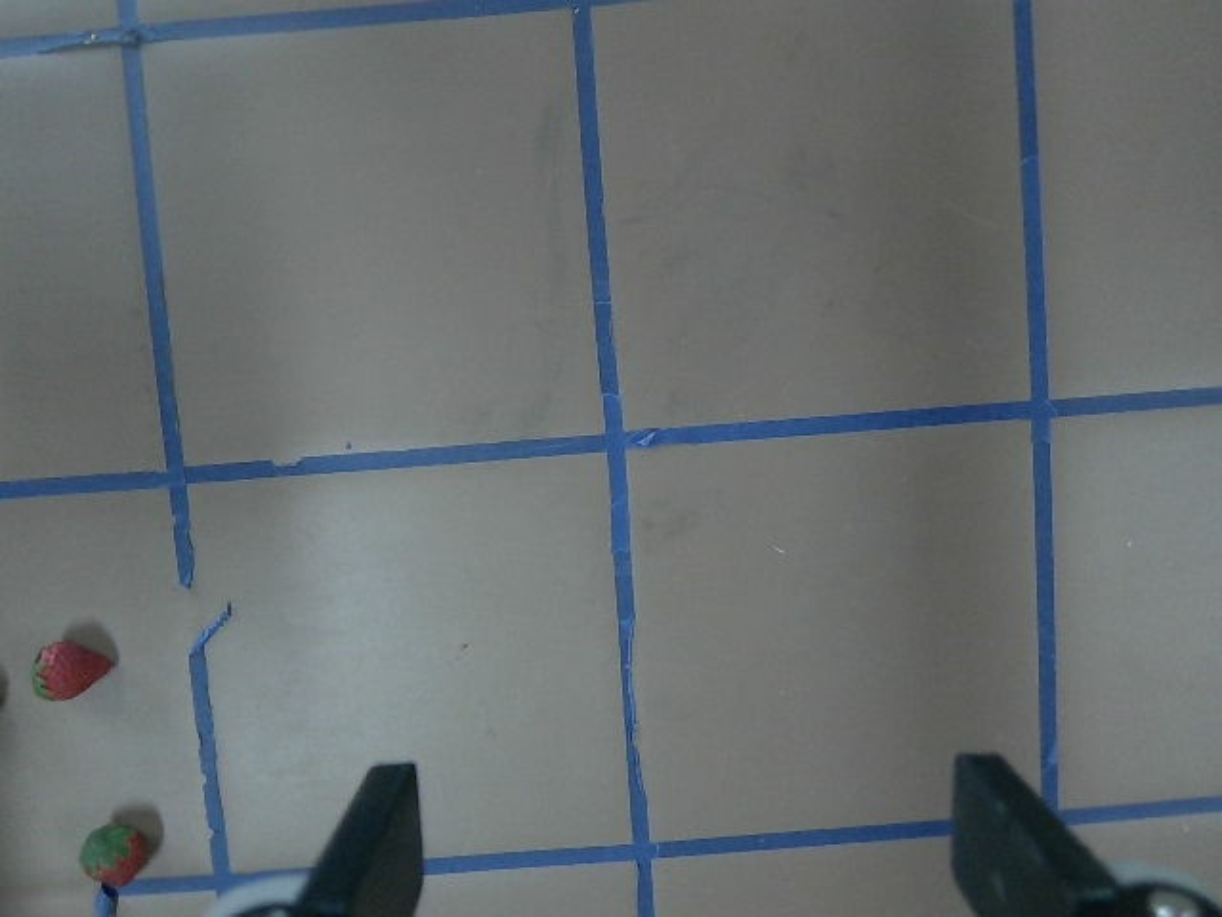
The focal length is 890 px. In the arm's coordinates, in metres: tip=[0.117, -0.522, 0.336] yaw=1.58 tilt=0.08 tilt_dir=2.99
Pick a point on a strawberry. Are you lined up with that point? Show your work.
Strawberry: at (65, 667)
Spot straight below the gripper: (635, 551)
Offset right in the picture ≈ -0.308 m
Offset up in the picture ≈ -0.052 m
Picture right, in the arm's axes = (cos(yaw), sin(yaw)) = (cos(1.58), sin(1.58)) = (-0.009, 1.000)
Picture up, in the arm's axes = (-sin(yaw), cos(yaw)) = (-1.000, -0.009)
Move = offset right × picture right + offset up × picture up = -0.308 × (-0.009, 1.000) + (-0.052) × (-1.000, -0.009) = (0.055, -0.308) m
Target = tip + move = (0.117, -0.522) + (0.055, -0.308) = (0.172, -0.830) m
Distance to move = √(0.055² + (-0.308)²) = 0.313 m
Lined up (within 0.02 m)? 0.313 ≥ 0.02, so no
